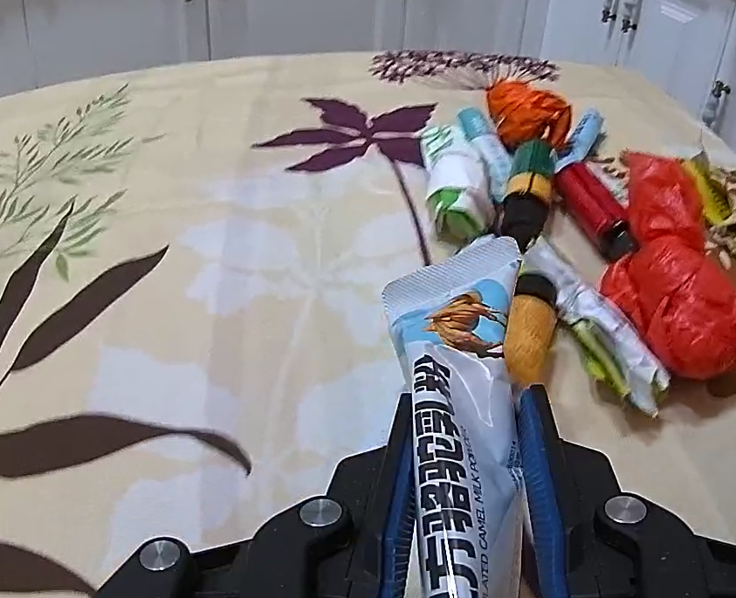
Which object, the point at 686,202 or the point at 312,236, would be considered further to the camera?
the point at 312,236

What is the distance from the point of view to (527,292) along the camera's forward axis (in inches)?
7.54

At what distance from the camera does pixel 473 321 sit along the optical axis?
12.1 cm

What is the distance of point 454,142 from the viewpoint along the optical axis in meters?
0.264

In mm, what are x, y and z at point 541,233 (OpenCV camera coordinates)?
(84, -32, 248)

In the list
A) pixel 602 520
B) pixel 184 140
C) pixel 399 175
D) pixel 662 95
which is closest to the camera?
pixel 602 520

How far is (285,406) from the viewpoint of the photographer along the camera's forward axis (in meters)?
0.179

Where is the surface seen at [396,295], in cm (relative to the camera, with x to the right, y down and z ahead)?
(0.8, -0.1, 14.5)

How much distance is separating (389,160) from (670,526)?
264 mm

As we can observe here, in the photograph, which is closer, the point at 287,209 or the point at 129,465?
the point at 129,465

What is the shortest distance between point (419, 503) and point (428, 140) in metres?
0.231

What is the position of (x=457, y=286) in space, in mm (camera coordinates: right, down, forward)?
(23, -3, 133)

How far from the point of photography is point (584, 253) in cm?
23.7

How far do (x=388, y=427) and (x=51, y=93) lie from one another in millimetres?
477

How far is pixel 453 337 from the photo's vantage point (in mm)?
118

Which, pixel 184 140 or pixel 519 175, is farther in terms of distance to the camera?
pixel 184 140

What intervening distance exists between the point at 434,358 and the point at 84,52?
121.4 centimetres

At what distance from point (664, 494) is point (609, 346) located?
0.186 feet

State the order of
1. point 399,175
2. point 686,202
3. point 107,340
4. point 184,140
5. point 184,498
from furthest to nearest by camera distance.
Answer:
point 184,140 → point 399,175 → point 107,340 → point 686,202 → point 184,498

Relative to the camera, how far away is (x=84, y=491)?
5.94 inches

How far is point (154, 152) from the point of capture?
1.037ft

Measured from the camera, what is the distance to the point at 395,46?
3.691 ft

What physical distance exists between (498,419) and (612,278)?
0.116 m
